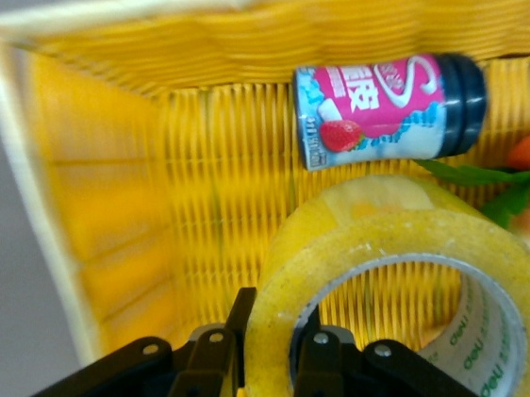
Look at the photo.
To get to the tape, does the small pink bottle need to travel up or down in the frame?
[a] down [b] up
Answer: a
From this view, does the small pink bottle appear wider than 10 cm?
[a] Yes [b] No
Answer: b
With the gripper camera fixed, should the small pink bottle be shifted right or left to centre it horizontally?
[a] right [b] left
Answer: b
